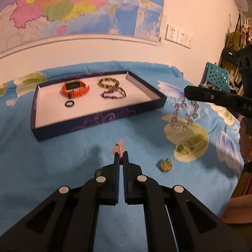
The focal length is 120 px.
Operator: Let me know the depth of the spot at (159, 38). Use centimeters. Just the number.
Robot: 42.5
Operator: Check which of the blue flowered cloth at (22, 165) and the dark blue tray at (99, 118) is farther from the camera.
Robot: dark blue tray
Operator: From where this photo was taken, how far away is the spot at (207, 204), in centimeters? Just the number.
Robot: 12.4
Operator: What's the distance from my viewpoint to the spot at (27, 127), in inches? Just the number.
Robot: 6.9
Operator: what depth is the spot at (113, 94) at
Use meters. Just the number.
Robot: 0.301
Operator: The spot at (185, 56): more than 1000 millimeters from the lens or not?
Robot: no
